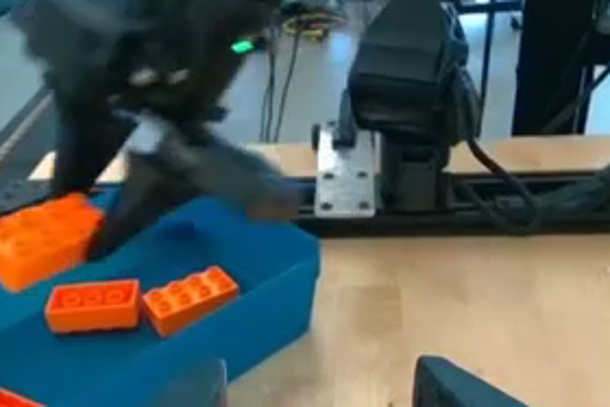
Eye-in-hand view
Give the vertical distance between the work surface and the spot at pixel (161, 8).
Its height is 9.7 inches.
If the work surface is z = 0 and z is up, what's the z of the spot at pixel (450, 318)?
Its height is 0.0 inches.
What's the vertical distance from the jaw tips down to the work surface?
I'd estimate 9.7 inches.
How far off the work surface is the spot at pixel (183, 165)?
It's 7.0 inches up.
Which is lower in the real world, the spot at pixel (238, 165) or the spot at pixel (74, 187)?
It's the spot at pixel (74, 187).
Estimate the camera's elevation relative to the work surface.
It's 12.9 inches up.
